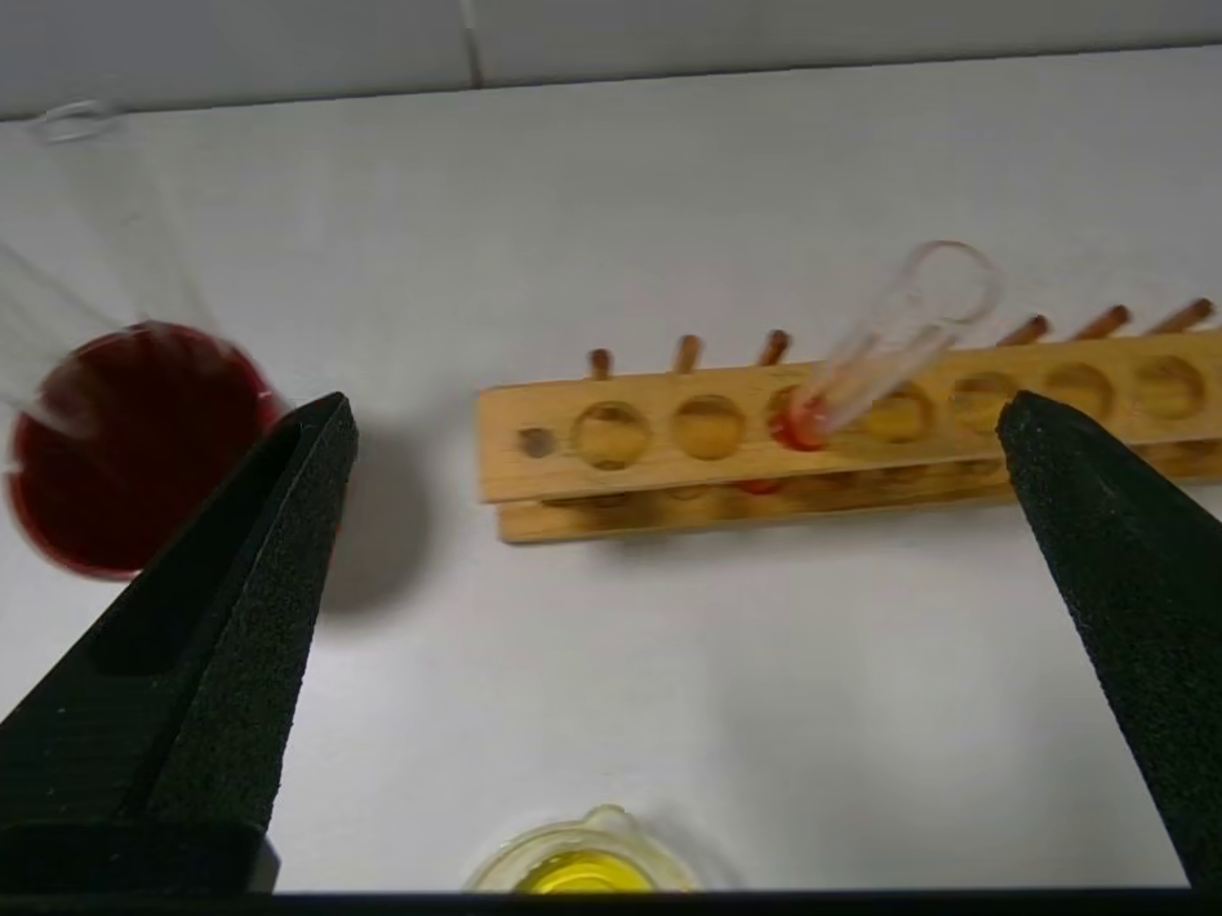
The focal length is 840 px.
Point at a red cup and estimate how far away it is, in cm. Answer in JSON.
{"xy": [168, 404], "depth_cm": 28.8}
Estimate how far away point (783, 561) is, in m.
0.338
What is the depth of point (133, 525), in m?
0.289
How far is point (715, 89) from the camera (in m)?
0.409
